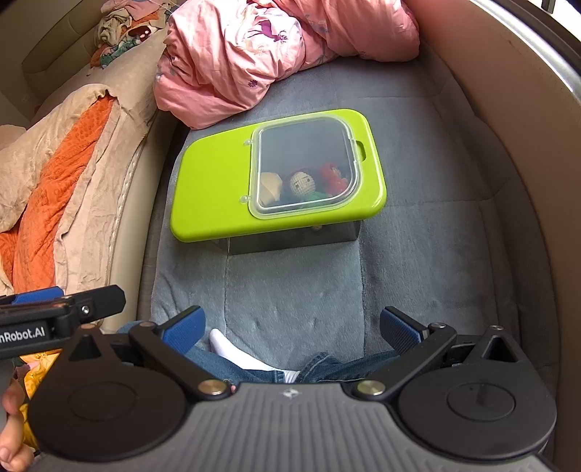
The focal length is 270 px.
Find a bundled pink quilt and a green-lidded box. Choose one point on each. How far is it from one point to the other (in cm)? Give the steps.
Bundled pink quilt: pixel (227, 49), depth ~ 54.4 cm
Green-lidded box: pixel (309, 171), depth ~ 43.1 cm
Gap across the image ~ 43.1 cm
Depth gap = 54.4 - 43.1 = 11.3 cm
Straight-line distance = sqrt(gap across the image**2 + depth gap**2) = sqrt(43.1**2 + 11.3**2) = 44.6 cm
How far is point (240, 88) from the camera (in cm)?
61.9
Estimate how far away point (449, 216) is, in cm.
48.5
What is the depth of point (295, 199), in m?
0.42
